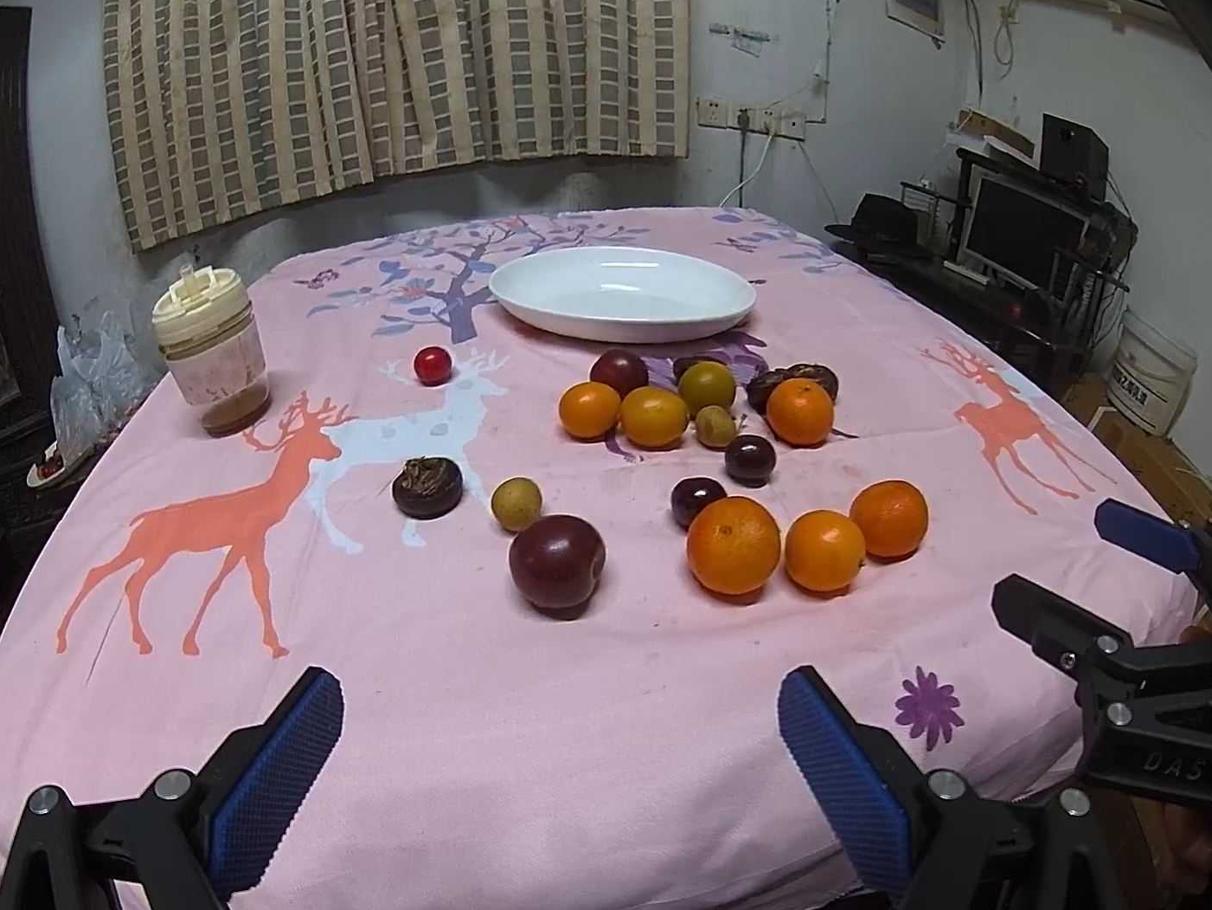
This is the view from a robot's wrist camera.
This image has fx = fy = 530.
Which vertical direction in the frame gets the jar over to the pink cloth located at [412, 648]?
down
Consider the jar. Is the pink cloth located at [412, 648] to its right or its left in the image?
right
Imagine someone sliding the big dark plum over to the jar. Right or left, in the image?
left
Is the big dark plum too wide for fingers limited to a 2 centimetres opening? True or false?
true
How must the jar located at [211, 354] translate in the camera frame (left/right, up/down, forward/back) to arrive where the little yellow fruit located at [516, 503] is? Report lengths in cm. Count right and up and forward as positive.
(23.4, -11.4, -5.7)
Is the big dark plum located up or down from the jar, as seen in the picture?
down
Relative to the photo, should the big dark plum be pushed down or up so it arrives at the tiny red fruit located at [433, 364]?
up
